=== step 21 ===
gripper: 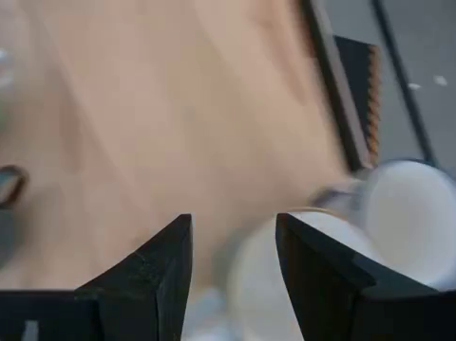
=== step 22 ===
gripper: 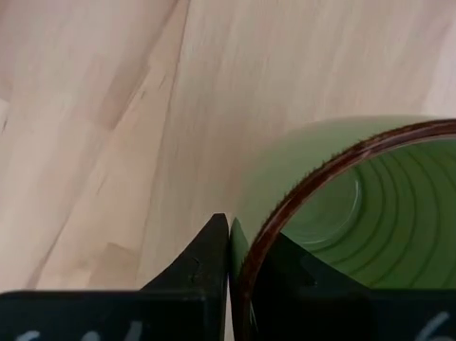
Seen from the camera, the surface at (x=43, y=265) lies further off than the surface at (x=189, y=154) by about 136 millimeters.
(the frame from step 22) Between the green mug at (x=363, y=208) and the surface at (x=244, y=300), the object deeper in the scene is the green mug at (x=363, y=208).
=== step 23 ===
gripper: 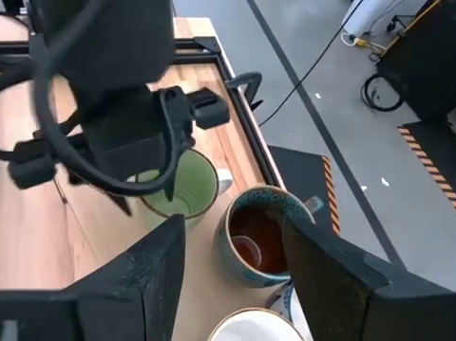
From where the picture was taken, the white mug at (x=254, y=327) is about 265 millimeters away.
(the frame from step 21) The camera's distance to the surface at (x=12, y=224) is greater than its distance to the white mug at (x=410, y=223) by 146 millimeters.
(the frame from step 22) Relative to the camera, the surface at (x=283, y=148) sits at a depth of 178 millimeters.
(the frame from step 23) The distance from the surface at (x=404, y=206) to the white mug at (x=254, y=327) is 1858 millimeters.
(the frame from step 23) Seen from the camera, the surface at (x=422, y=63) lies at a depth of 2175 millimeters.
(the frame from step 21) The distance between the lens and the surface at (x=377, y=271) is 67 millimeters.
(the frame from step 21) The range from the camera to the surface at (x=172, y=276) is 69 millimeters.
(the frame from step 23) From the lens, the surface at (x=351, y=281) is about 67 millimeters away.
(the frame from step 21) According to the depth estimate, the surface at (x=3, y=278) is 359 millimeters from the camera.
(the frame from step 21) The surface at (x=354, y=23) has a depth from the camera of 1601 millimeters.
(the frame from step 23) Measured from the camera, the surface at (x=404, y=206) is 1834 millimeters away.
